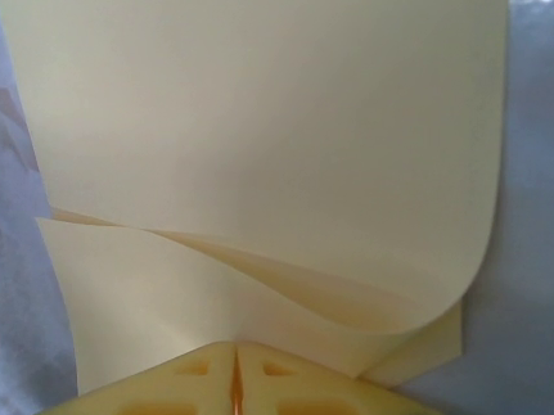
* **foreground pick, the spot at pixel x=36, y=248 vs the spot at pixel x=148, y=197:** The spot at pixel x=148, y=197.
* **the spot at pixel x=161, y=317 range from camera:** 10.4 cm.
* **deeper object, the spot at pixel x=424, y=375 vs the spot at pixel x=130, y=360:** The spot at pixel x=130, y=360.
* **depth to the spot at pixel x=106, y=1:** 8.1 cm.
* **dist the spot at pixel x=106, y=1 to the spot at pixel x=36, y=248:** 7.4 cm.
